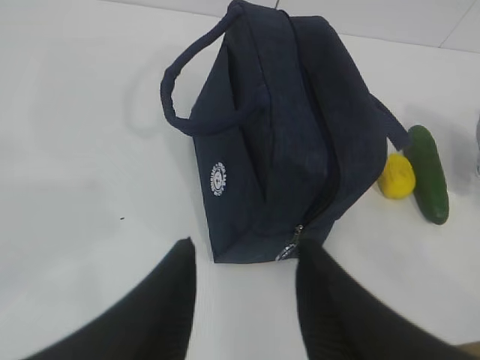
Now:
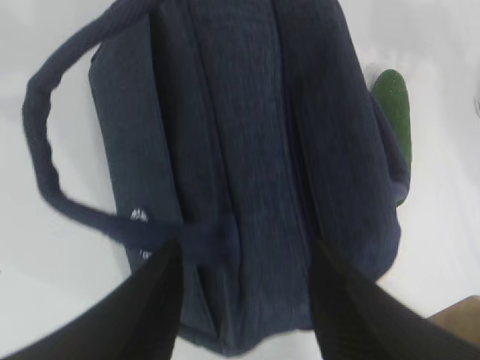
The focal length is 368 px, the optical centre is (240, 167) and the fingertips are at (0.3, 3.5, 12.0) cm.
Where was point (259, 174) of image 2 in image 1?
[283, 84]
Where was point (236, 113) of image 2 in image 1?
[269, 53]
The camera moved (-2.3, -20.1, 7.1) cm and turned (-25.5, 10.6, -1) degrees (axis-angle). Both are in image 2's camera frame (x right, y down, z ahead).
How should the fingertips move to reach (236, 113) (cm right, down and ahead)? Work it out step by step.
In image 1: (269, 53)
Lens distortion: small
With the camera's turn undone = (269, 53) rotated by (25.5, -10.6, 1) degrees = (202, -174)
Parallax in y = -174 − 113 = -287 px
Pixels from centre = -174 − 167 = -341 px
Depth = (focal length × move down − pixels from centre × move ahead) ÷ parallax = (368 × (-20.1) − (-341) × 7.1) ÷ (-287) = (-7396.8 − (-2421.1)) ÷ (-287) = -4975.7 ÷ (-287) = 17.3 cm
Right of the camera = (x − centre x) × depth ÷ focal length = (236 − 240) × 17.3 ÷ 368 = -0.2 cm
Down from the camera = (y − centre y) × depth ÷ focal length = (113 − 167) × 17.3 ÷ 368 = -2.5 cm
Offset = (right, down, depth) − fingertips = (-0.2, -2.5, 17.3) − (0.3, 3.5, 12.0) = (-0.5, -6.0, 5.3) cm
Is that point where the fingertips would close? no
